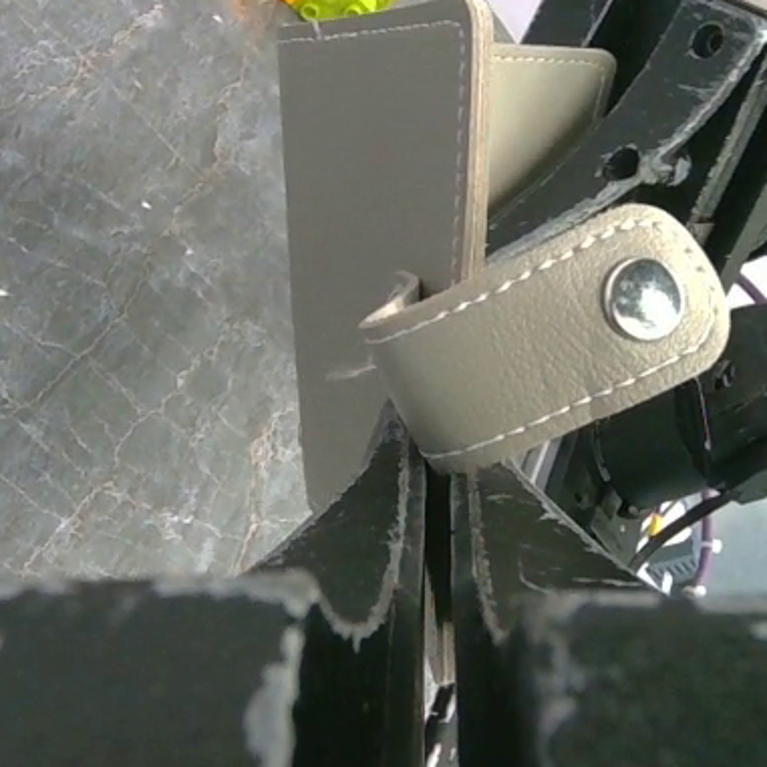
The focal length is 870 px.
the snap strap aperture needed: 22 millimetres.
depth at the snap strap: 102 millimetres.
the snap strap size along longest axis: 41 millimetres.
